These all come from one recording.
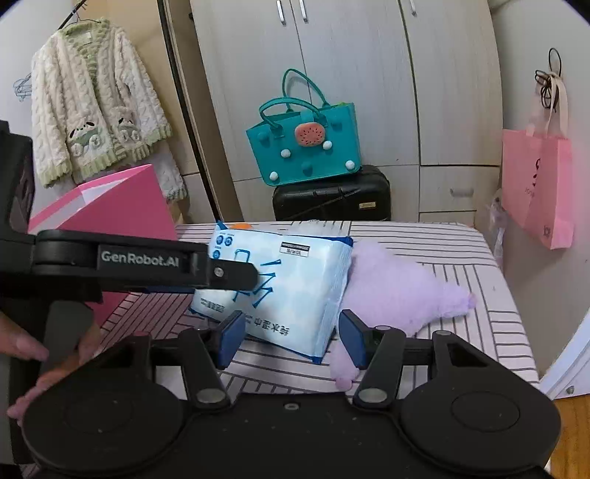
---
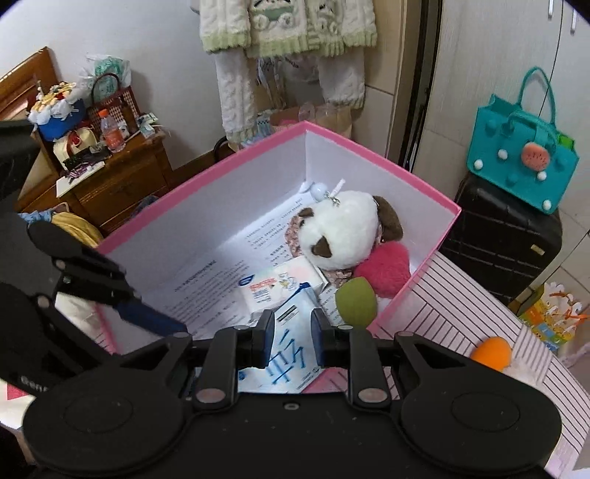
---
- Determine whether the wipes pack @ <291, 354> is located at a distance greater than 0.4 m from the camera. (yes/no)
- No.
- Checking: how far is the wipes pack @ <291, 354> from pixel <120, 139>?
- 0.990 m.
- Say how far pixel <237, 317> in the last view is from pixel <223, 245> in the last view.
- 0.097 m.
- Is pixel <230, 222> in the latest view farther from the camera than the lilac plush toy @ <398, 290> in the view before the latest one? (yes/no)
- Yes.
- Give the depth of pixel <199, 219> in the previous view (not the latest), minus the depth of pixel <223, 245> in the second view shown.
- 0.977 m.
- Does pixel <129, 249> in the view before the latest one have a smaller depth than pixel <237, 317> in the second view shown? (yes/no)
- Yes.
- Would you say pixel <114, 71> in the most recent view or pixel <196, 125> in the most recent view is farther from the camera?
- Pixel <196, 125> in the most recent view.
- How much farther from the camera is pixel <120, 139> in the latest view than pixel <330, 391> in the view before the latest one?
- 0.652 m.
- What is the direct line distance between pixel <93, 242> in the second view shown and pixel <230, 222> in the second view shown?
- 0.777 m.
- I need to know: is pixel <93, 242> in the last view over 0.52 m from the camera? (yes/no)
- Yes.
